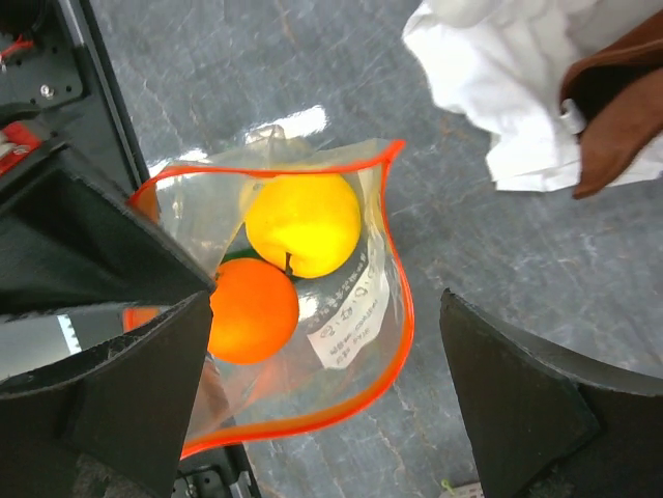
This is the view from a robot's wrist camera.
(1) In terms of depth, which comes first from the camera: pixel (584, 238) or pixel (17, 397)?
(a) pixel (17, 397) (b) pixel (584, 238)
Solution: a
(2) Tell me the distance from the camera to pixel (574, 324).
(a) 40.3 cm (b) 63.6 cm
Solution: a
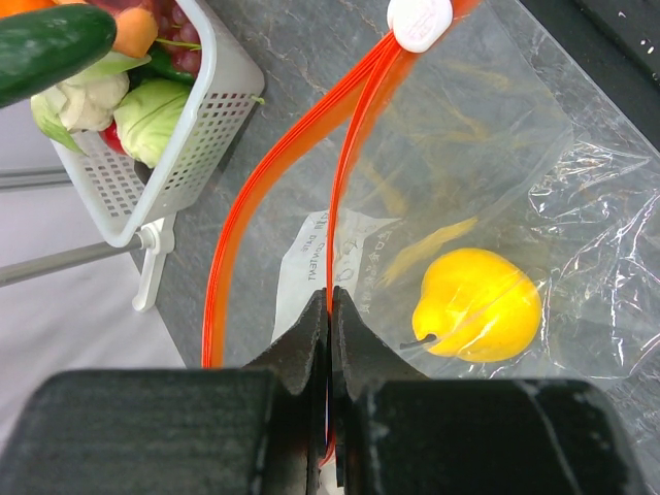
(3) In terms of depth, which comes first from the camera: pixel (583, 36) or pixel (498, 96)?
(a) pixel (583, 36) (b) pixel (498, 96)
Solution: a
(4) Tell me the distance from the camera to pixel (200, 183).
(a) 28.4 cm (b) 47.6 cm
Solution: b
